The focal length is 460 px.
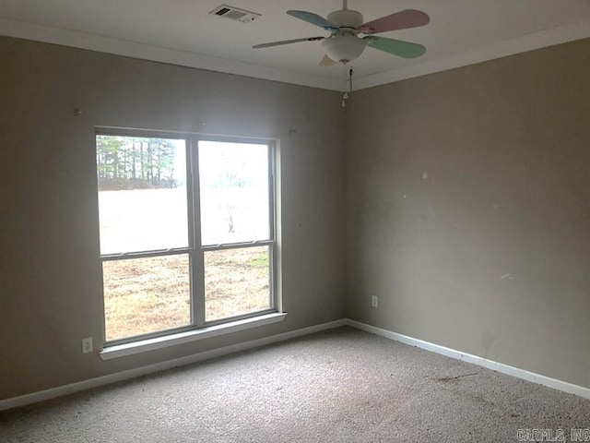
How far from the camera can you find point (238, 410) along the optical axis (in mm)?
3094

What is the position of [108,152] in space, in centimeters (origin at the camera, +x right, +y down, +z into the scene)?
(-144, -53, 356)

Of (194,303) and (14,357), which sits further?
(194,303)

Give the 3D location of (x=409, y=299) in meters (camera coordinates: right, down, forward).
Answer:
(1.09, 0.74, 4.38)

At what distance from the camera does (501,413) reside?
3023 millimetres

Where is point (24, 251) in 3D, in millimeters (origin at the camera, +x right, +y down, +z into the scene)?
(-1865, 207, 3178)

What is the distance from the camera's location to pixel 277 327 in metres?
4.48

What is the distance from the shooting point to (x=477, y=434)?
9.14ft

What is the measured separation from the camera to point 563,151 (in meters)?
3.27

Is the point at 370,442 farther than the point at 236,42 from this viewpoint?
No

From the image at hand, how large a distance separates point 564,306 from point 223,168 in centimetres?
294

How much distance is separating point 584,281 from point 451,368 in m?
1.22

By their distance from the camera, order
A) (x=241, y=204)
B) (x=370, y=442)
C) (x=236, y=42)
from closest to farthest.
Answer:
(x=370, y=442), (x=236, y=42), (x=241, y=204)

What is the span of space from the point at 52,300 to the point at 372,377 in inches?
96.9

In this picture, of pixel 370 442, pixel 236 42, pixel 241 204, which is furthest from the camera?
pixel 241 204

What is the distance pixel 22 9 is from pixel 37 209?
1.28 m

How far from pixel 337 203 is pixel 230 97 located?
1.61 m

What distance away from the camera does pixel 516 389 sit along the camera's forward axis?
339 centimetres

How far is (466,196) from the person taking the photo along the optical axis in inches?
152

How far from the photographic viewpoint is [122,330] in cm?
368

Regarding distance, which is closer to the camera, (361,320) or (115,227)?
(115,227)

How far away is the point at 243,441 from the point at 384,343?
2.05 metres

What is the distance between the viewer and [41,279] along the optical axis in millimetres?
3248
